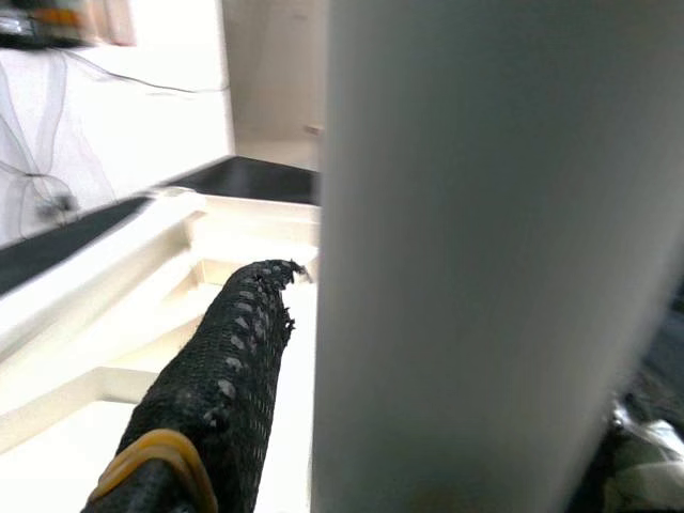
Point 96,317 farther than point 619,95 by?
About 14.1 inches
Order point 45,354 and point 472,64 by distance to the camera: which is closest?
Point 472,64
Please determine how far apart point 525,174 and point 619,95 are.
About 0.5 inches
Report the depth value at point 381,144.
About 2.4 inches
